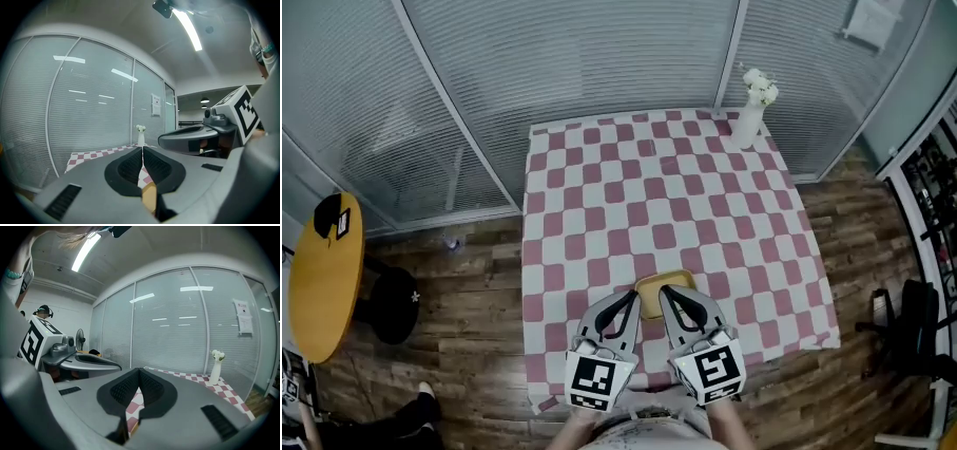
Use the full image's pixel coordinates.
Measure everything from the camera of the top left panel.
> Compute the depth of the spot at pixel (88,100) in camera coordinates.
Seen from the camera, the spot at pixel (88,100) lies at a depth of 649 mm.
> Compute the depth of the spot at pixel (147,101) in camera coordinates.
Seen from the camera, the spot at pixel (147,101) lies at a depth of 1283 mm.
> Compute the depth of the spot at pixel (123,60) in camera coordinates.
Seen from the camera, the spot at pixel (123,60) lies at a depth of 993 mm.
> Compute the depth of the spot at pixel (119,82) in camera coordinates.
Seen from the camera, the spot at pixel (119,82) lies at a depth of 930 mm.
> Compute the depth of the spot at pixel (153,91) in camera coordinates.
Seen from the camera, the spot at pixel (153,91) lies at a depth of 1440 mm.
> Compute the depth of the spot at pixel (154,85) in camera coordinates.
Seen from the camera, the spot at pixel (154,85) lies at a depth of 1496 mm.
